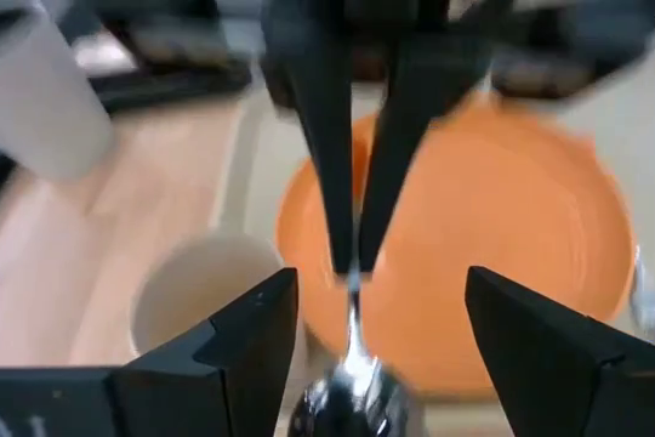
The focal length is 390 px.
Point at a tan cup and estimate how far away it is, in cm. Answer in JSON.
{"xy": [220, 265], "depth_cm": 22.2}
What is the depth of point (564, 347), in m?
0.07
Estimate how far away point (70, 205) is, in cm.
39.0
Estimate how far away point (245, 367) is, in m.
0.07
